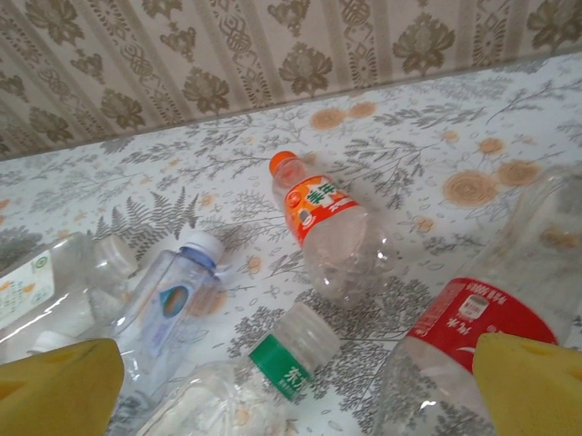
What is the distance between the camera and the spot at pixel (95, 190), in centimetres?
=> Its depth is about 45.1 centimetres.
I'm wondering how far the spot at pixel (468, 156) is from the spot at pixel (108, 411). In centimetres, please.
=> Estimated: 32.5 centimetres.
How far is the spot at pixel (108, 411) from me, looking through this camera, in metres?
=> Looks like 0.088 metres.
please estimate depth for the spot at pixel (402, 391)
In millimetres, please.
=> Roughly 218 millimetres.
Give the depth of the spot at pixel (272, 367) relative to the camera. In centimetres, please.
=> It's about 20.1 centimetres away.
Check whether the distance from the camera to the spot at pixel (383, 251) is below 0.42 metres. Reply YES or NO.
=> YES
